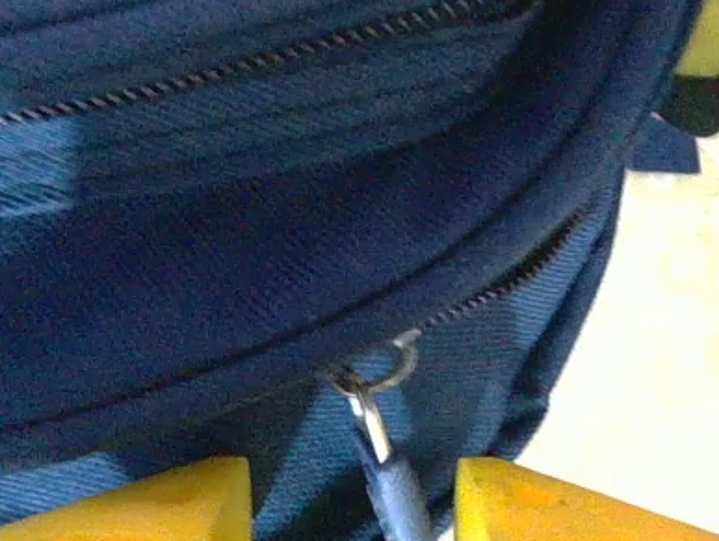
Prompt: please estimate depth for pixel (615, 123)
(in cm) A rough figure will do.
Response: 8 cm

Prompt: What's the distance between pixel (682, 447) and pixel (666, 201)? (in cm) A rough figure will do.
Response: 10 cm

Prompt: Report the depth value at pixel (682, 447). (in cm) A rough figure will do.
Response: 30 cm

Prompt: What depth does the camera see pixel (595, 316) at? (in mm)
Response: 284 mm

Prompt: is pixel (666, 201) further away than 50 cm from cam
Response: no

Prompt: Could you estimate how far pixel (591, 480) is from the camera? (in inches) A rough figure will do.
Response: 11 in

